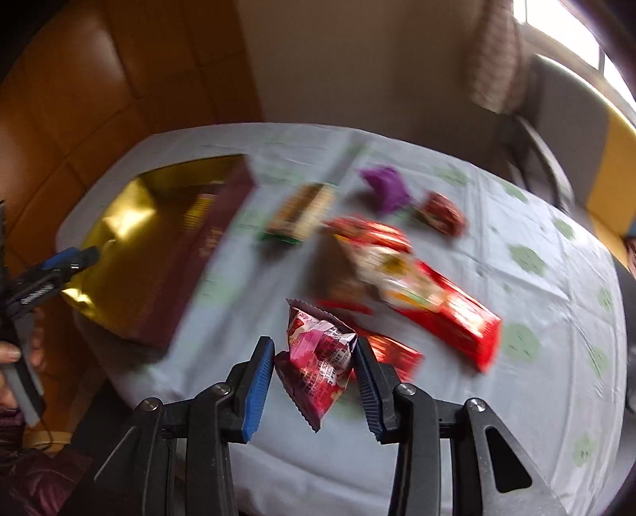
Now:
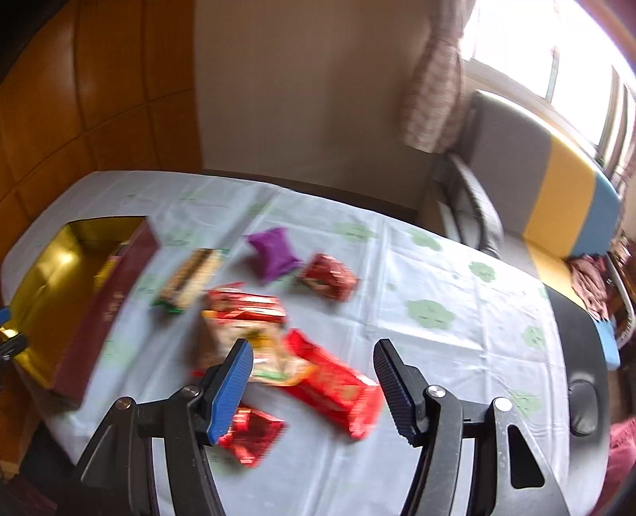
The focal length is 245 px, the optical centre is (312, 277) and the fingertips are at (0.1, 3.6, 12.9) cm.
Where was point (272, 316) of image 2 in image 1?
[402, 245]
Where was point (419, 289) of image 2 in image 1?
[517, 235]
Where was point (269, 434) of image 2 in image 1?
[406, 365]
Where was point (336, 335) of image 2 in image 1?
[455, 269]
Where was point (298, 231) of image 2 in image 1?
[403, 172]
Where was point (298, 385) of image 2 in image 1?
[435, 313]
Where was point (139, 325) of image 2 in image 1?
[243, 261]
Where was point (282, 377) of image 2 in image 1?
[425, 302]
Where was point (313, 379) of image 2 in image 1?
[446, 308]
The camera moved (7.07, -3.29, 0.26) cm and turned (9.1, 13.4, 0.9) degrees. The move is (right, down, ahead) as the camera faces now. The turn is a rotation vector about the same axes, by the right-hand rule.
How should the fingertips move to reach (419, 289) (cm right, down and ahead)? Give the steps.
Same point in image 1: (517, 235)
Lens distortion: too large to triangulate
Depth ≈ 30.3 cm
Right of the camera ≈ 14.3 cm
Down from the camera ≈ 1.6 cm
Offset = (right, down, depth) - fingertips = (14.3, 1.6, 30.3) - (0.1, 3.6, 12.9) = (14.2, -2.0, 17.4) cm
Would the fingertips close on that exact spot? no
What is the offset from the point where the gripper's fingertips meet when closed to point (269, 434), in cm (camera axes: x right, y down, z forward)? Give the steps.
Same point in image 1: (406, 365)
Lens distortion: too large to triangulate
Depth ≈ 16.8 cm
Right of the camera ≈ -3.5 cm
Down from the camera ≈ 12.8 cm
Offset = (right, down, depth) - fingertips = (-3.5, 12.8, 16.8) - (0.1, 3.6, 12.9) = (-3.6, 9.2, 3.9) cm
Would the fingertips close on that exact spot? no
